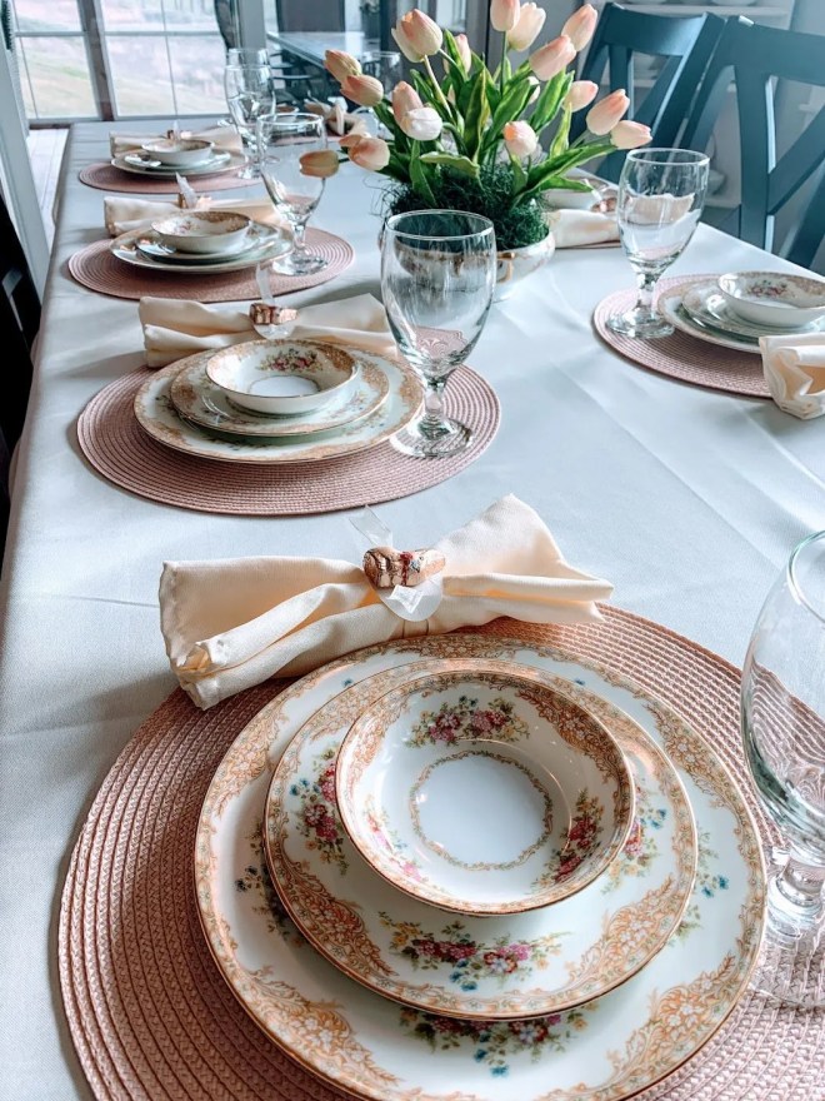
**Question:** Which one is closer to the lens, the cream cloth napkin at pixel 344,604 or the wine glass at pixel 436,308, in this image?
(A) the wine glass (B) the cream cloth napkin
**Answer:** (B) the cream cloth napkin

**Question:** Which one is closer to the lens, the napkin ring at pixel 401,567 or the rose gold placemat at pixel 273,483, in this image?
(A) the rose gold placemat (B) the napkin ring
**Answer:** (B) the napkin ring

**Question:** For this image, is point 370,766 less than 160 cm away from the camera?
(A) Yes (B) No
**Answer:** (A) Yes

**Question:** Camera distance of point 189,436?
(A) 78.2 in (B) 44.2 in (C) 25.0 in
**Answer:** (B) 44.2 in

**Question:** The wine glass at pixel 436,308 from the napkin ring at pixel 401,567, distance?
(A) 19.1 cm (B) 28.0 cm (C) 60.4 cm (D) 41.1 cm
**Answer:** (B) 28.0 cm

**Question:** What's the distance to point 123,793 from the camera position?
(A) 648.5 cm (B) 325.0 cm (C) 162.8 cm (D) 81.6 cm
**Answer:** (D) 81.6 cm

